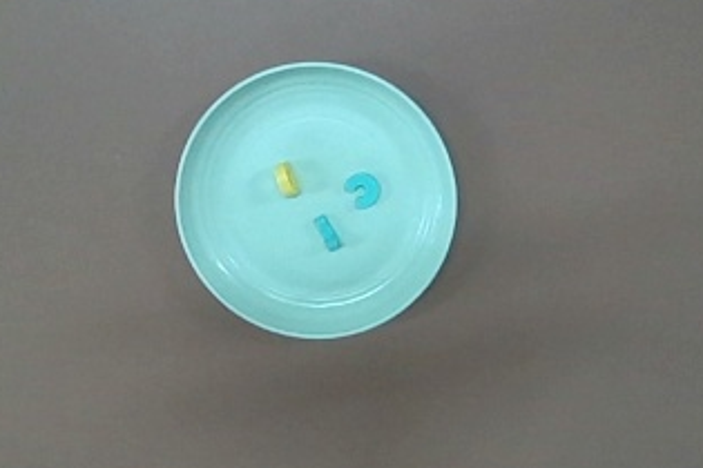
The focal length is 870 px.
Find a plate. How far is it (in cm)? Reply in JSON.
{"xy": [324, 261], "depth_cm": 63.6}
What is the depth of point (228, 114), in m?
0.608
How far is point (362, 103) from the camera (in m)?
0.609
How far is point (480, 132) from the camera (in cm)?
62.1
